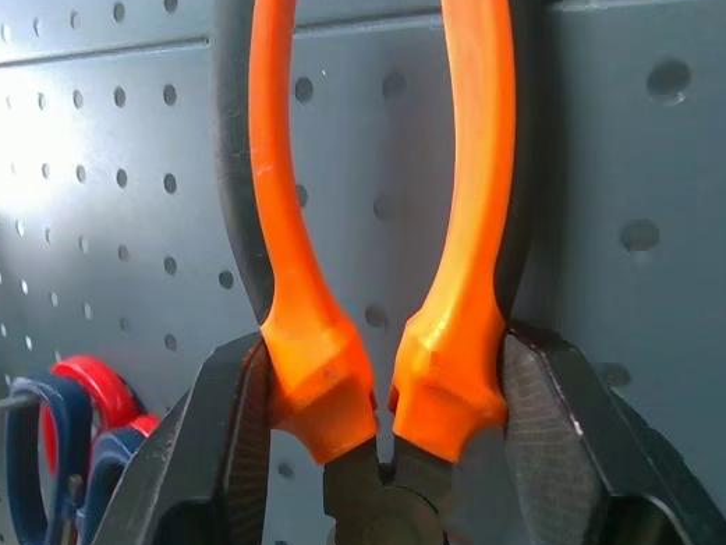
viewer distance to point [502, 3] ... 8.4 cm
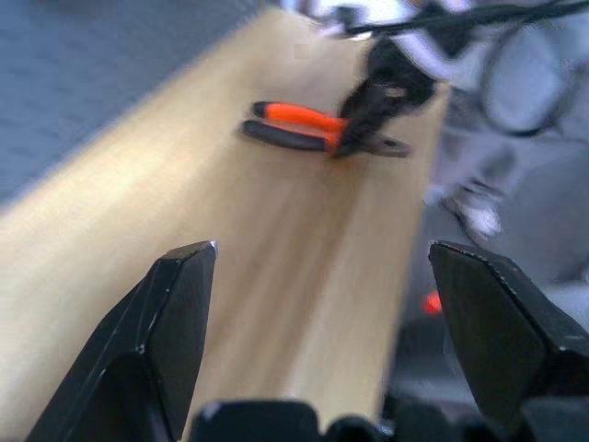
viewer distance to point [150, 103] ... 36.1 cm
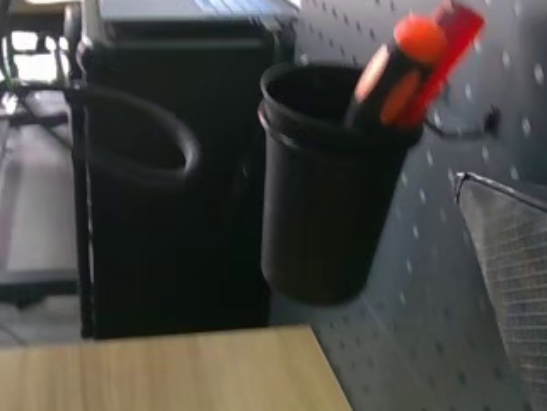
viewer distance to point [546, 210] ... 9.0 cm
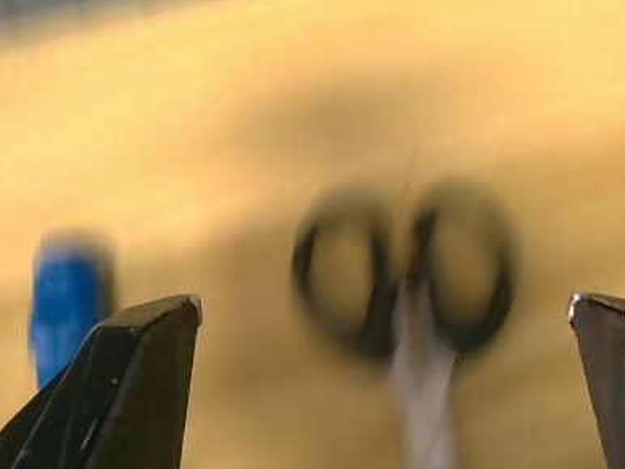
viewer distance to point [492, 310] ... 18.6 cm
